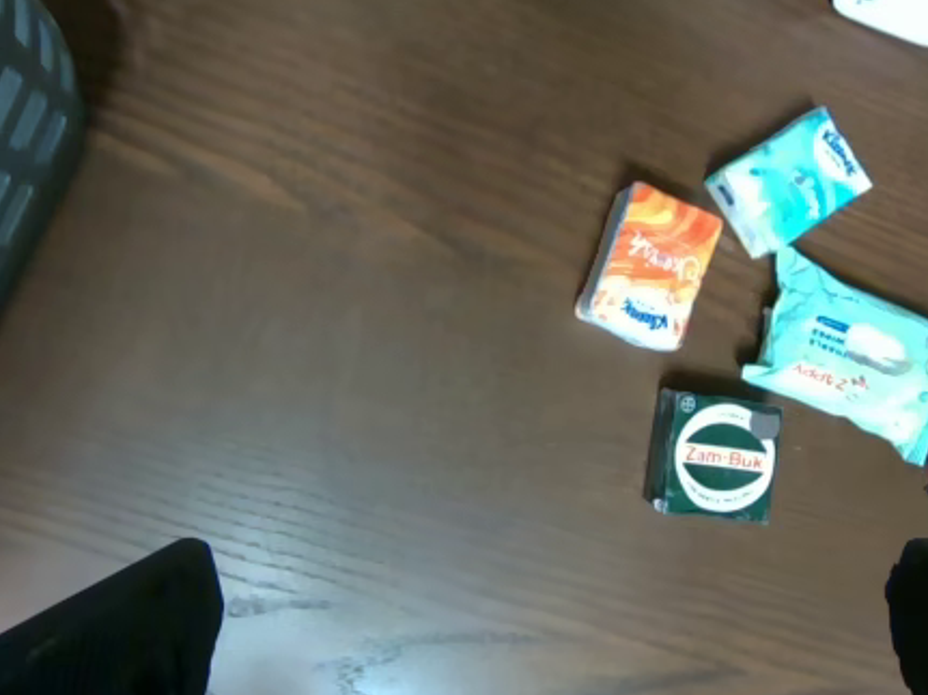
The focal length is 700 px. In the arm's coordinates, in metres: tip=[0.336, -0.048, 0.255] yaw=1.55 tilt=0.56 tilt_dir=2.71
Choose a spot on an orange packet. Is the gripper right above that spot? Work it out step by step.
Orange packet: at (636, 302)
Spot straight below the gripper: (417, 427)
Gap right in the picture ≈ 0.105 m
Gap up in the picture ≈ 0.063 m
Picture right, in the arm's axes = (cos(yaw), sin(yaw)) = (cos(1.55), sin(1.55)) = (0.021, 1.000)
Picture up, in the arm's axes = (-sin(yaw), cos(yaw)) = (-1.000, 0.021)
Move = gap right · picture right + gap up · picture up = 0.105 · (0.021, 1.000) + 0.063 · (-1.000, 0.021) = (-0.061, 0.106) m
Target = tip + move = (0.336, -0.048) + (-0.061, 0.106) = (0.275, 0.058) m
Distance to move = √((-0.061)² + 0.106²) = 0.122 m
Lined up (within 0.02 m)? 0.122 ≥ 0.02, so no
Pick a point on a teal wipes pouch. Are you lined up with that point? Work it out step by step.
Teal wipes pouch: at (860, 360)
Spot straight below the gripper: (417, 427)
Gap right in the picture ≈ 0.228 m
Gap up in the picture ≈ 0.036 m
Picture right, in the arm's axes = (cos(yaw), sin(yaw)) = (cos(1.55), sin(1.55)) = (0.021, 1.000)
Picture up, in the arm's axes = (-sin(yaw), cos(yaw)) = (-1.000, 0.021)
Move = gap right · picture right + gap up · picture up = 0.228 · (0.021, 1.000) + 0.036 · (-1.000, 0.021) = (-0.031, 0.229) m
Target = tip + move = (0.336, -0.048) + (-0.031, 0.229) = (0.305, 0.181) m
Distance to move = √((-0.031)² + 0.229²) = 0.231 m
Lined up (within 0.02 m)? 0.231 ≥ 0.02, so no
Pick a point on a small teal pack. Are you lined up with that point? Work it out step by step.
Small teal pack: at (780, 190)
Spot straight below the gripper: (417, 427)
Gap right in the picture ≈ 0.183 m
Gap up in the picture ≈ 0.125 m
Picture right, in the arm's axes = (cos(yaw), sin(yaw)) = (cos(1.55), sin(1.55)) = (0.021, 1.000)
Picture up, in the arm's axes = (-sin(yaw), cos(yaw)) = (-1.000, 0.021)
Move = gap right · picture right + gap up · picture up = 0.183 · (0.021, 1.000) + 0.125 · (-1.000, 0.021) = (-0.121, 0.186) m
Target = tip + move = (0.336, -0.048) + (-0.121, 0.186) = (0.215, 0.138) m
Distance to move = √((-0.121)² + 0.186²) = 0.222 m
Lined up (within 0.02 m)? 0.222 ≥ 0.02, so no
